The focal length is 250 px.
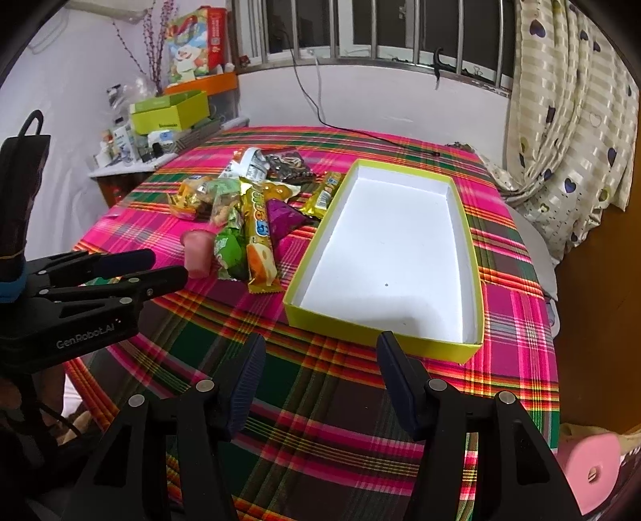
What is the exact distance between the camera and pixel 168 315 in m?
0.21

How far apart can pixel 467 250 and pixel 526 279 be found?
0.10m

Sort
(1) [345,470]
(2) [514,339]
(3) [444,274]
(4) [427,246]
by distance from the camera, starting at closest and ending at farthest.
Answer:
(1) [345,470] < (2) [514,339] < (3) [444,274] < (4) [427,246]

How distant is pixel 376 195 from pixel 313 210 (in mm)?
101

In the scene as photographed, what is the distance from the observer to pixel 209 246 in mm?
235

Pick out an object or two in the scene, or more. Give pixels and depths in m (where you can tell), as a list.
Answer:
- purple wrapper (285, 217): 0.263 m
- pink stool (593, 473)

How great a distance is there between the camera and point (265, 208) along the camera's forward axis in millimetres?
242

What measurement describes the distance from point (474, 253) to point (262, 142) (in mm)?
534

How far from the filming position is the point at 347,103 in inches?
27.95

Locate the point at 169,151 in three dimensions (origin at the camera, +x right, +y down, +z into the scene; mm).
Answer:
(-467, -377, 593)

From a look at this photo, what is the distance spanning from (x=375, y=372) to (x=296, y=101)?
0.94 m

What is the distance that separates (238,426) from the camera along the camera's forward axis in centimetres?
6.7

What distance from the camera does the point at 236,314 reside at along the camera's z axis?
0.21 m

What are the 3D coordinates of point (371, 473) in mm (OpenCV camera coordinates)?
(34, 132, 119)

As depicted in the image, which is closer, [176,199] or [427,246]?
[427,246]

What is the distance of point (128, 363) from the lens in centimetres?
17.0

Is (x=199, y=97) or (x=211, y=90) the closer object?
(x=199, y=97)

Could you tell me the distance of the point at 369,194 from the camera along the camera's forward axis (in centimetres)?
33.1
